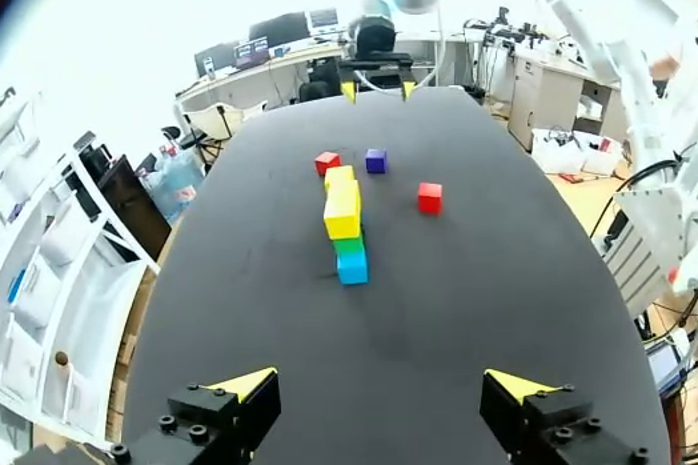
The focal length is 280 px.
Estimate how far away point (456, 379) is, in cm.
25.0
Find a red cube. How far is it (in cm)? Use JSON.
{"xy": [429, 199], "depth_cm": 36.5}
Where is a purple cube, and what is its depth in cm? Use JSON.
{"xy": [376, 157], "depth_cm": 42.8}
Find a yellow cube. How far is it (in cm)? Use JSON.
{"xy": [344, 197], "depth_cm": 27.9}
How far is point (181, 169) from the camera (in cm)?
156.5
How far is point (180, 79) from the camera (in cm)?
183.1
